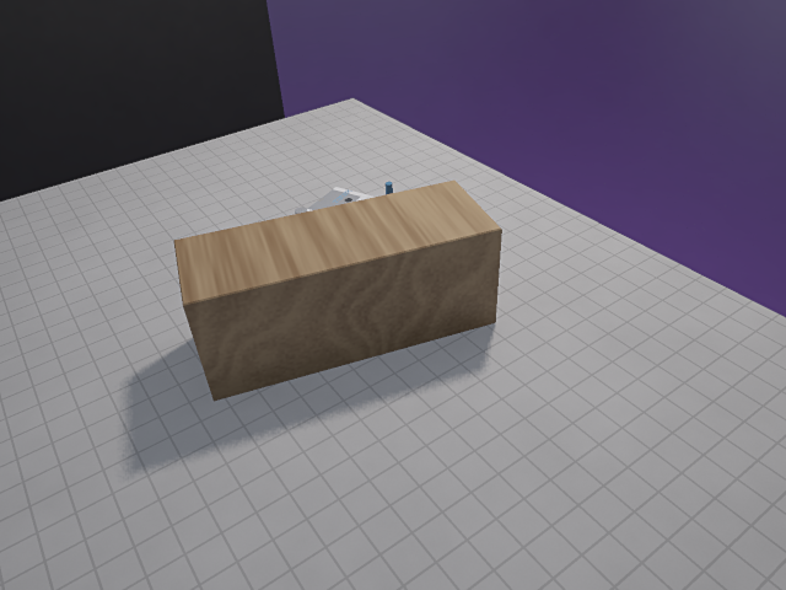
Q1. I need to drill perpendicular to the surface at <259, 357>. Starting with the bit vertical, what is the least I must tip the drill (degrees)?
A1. Approximately 90 degrees.

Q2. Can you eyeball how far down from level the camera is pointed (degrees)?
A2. Approximately 38 degrees.

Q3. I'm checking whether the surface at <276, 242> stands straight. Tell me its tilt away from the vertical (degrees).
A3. Approximately 90 degrees.

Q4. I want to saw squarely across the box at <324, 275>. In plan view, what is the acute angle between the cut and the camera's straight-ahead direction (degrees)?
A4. Approximately 20 degrees.

